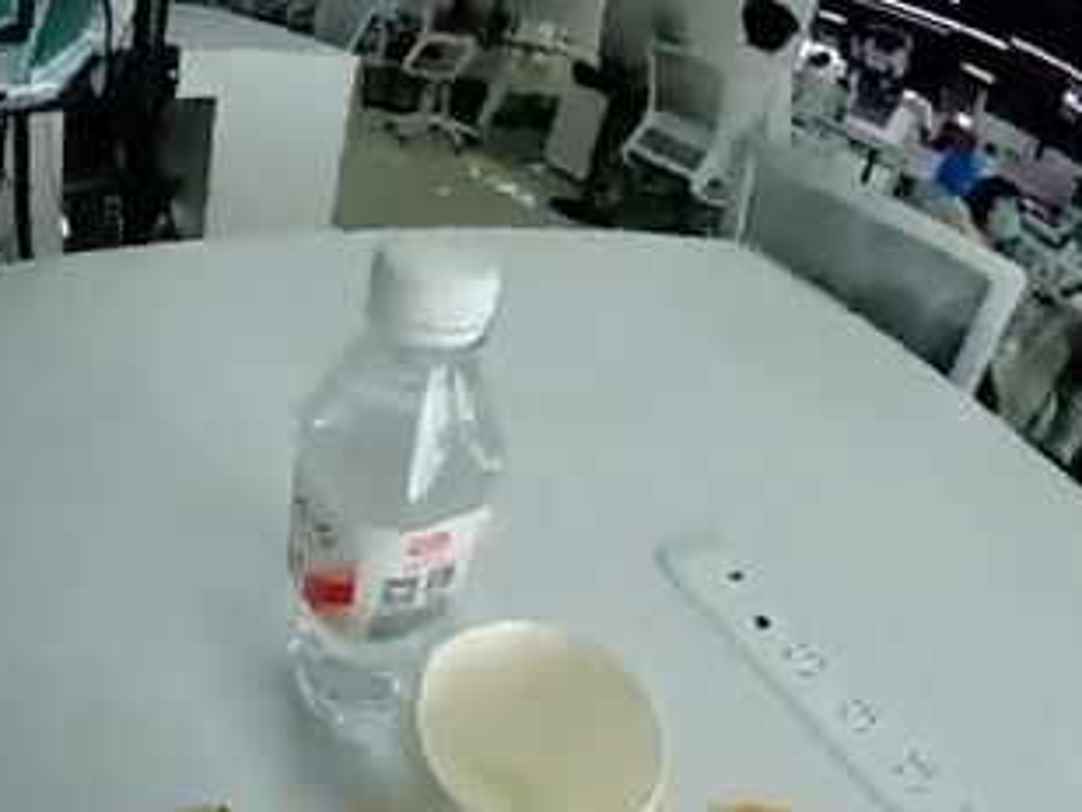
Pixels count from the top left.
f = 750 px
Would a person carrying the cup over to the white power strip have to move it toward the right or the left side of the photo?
right
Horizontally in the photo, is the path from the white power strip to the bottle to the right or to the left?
left
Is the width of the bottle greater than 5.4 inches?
no
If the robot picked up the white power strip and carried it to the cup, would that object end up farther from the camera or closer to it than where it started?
closer
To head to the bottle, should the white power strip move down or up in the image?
up
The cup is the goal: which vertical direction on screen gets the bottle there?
down
